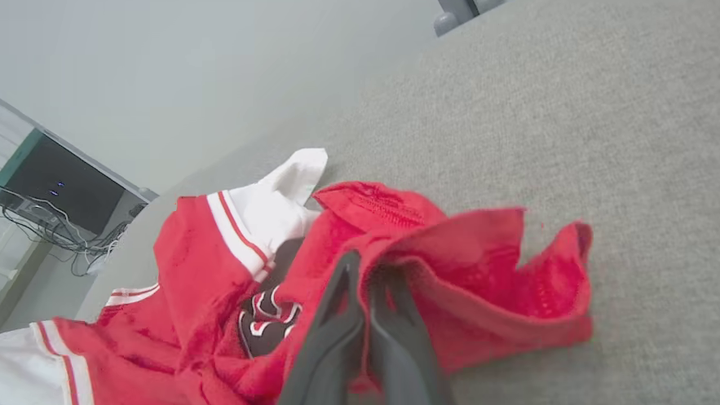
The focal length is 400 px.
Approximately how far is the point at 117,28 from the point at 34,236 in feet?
7.40

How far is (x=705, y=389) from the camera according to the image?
4.63 inches

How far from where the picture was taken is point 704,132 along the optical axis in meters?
0.16

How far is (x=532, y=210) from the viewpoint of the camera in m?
0.19

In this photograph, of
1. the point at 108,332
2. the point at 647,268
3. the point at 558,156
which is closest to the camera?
the point at 647,268

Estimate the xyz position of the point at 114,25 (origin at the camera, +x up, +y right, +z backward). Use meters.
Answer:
(0.324, -0.451, -0.743)

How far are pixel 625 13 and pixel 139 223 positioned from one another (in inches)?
24.63

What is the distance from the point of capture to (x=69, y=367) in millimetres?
255

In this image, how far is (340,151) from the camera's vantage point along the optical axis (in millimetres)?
331

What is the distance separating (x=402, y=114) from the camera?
1.010 feet

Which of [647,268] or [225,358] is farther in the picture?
[225,358]

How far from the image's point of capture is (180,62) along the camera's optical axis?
0.78m

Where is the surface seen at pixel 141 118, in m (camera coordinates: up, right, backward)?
(0.191, -0.500, -0.923)

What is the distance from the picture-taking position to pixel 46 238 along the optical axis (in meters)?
1.84

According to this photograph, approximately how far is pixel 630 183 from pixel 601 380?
83mm

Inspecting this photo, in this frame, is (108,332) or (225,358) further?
(108,332)

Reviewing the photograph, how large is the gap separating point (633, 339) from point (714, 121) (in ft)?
0.33

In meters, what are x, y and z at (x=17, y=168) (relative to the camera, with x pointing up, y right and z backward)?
(0.145, -1.445, -1.662)

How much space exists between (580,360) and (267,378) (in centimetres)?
12.9

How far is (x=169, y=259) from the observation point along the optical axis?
0.28 m

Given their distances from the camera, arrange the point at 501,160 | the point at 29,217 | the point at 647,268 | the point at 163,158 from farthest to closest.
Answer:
1. the point at 29,217
2. the point at 163,158
3. the point at 501,160
4. the point at 647,268

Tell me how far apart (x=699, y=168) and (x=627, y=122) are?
0.04 meters
